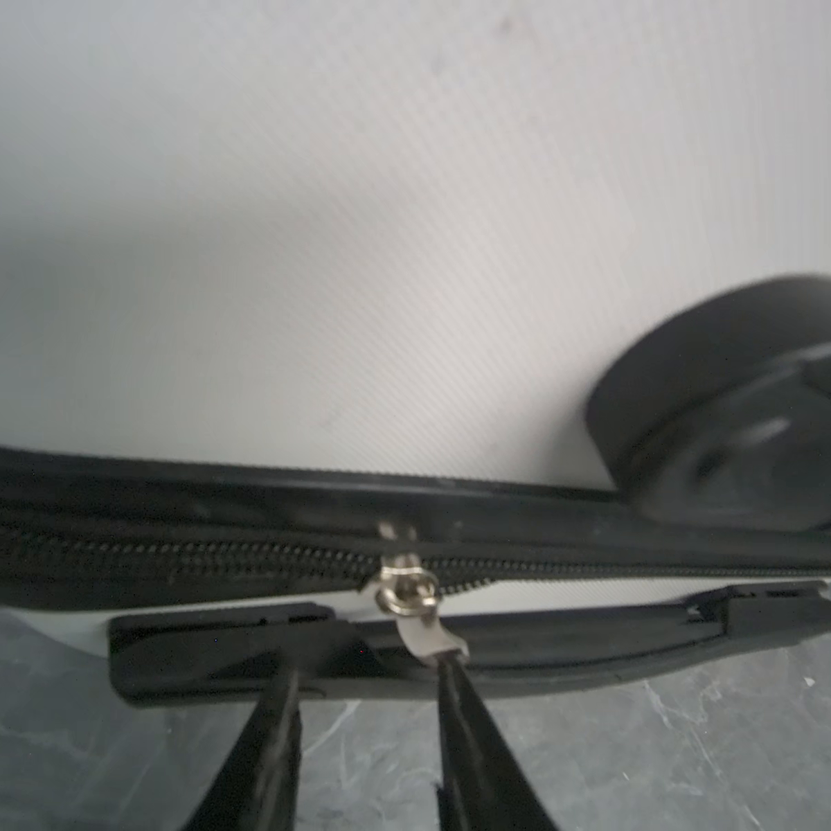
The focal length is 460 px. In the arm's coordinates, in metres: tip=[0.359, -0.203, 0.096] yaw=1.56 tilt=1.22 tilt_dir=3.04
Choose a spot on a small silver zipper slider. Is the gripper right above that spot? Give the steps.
Small silver zipper slider: pixel (405, 586)
Going straight down, the gripper lands at: (310, 763)
Gap right in the picture ≈ 0.004 m
Gap up in the picture ≈ 0.015 m
Picture right, in the arm's axes = (cos(yaw), sin(yaw)) = (cos(1.56), sin(1.56)) = (0.011, 1.000)
Picture up, in the arm's axes = (-sin(yaw), cos(yaw)) = (-1.000, 0.011)
Move = gap right × picture right + gap up × picture up = 0.004 × (0.011, 1.000) + 0.015 × (-1.000, 0.011) = (-0.015, 0.004) m
Goal = tip + move = (0.359, -0.203) + (-0.015, 0.004) = (0.344, -0.199) m
Distance to move = √((-0.015)² + 0.004²) = 0.016 m
Lined up (within 0.02 m)? 0.016 < 0.02, so yes
